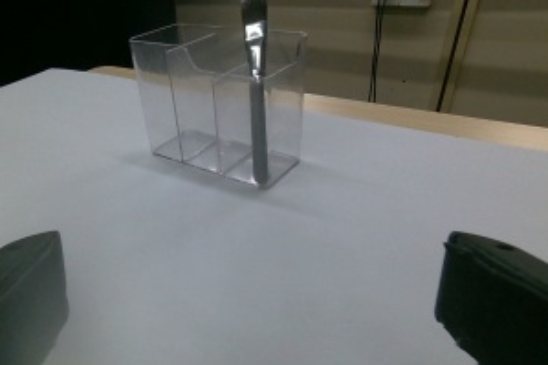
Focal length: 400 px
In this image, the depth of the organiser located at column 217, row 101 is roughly 28.3 cm.
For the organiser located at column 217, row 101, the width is 13.2 cm.
